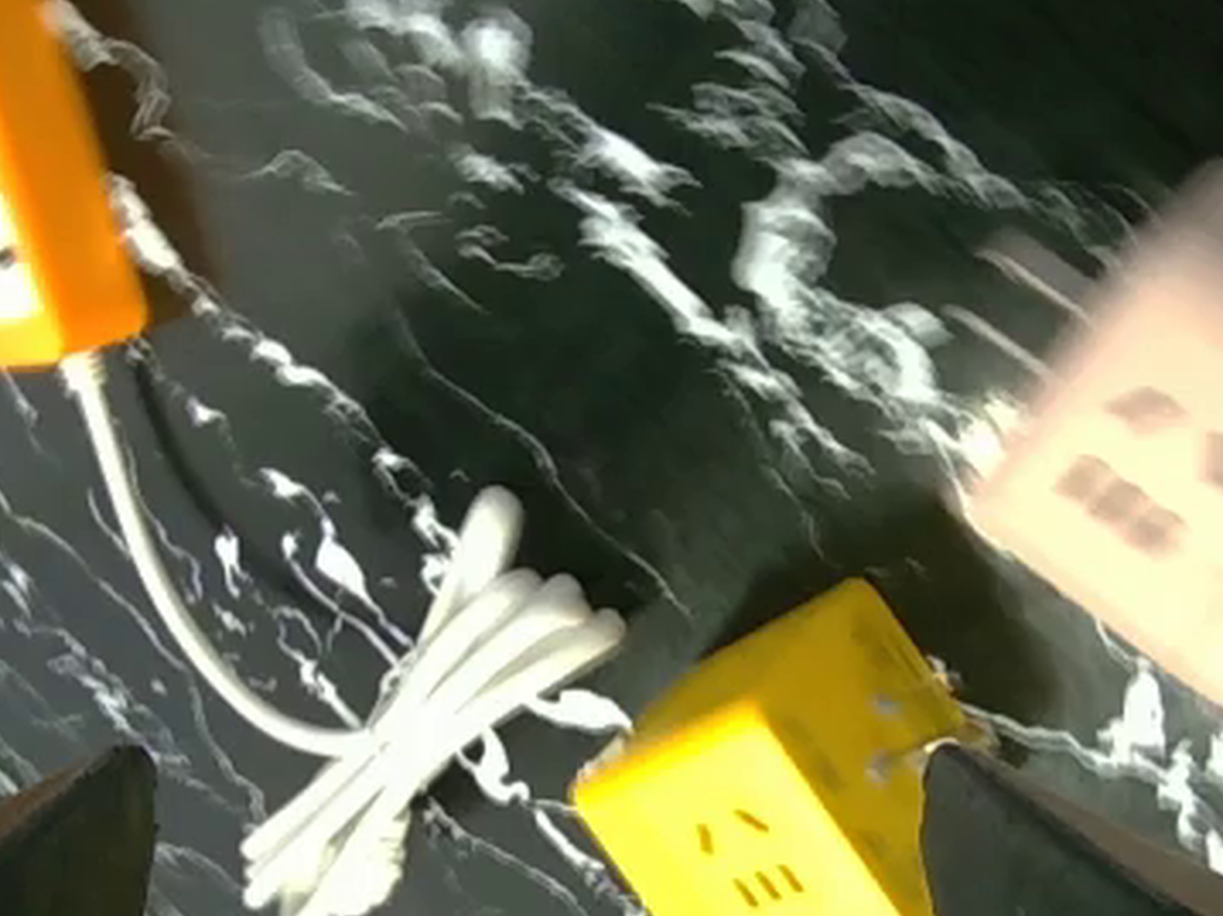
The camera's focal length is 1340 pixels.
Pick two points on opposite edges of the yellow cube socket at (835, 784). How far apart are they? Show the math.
Actual size ≈ 8.1 cm
Endpoints: (653, 912), (955, 700)
Size in pixels = √((955 − 653)² + (912 − 700)²) = 369 px
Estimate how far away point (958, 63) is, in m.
0.240
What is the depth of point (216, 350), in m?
0.384
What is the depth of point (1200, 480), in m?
0.191
